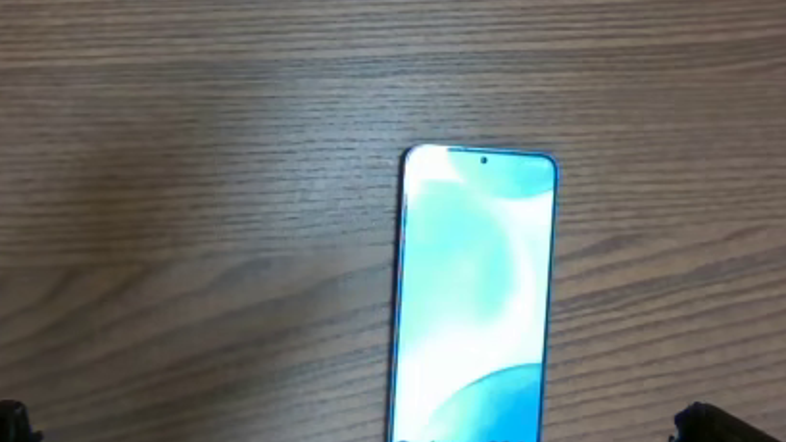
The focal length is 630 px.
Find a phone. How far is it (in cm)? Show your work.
Location: (479, 206)
Endpoints: (396, 309), (547, 320)
Size in the image = √((547 − 396)² + (320 − 309)²) = 151 px
Actual size ≈ 7.4 cm
Depth = focal length × actual size ÷ size in the image = 630 × 7.4 ÷ 151 = 30.9 cm
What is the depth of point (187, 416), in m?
0.29
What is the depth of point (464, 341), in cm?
29.5
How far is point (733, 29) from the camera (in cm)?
31.8
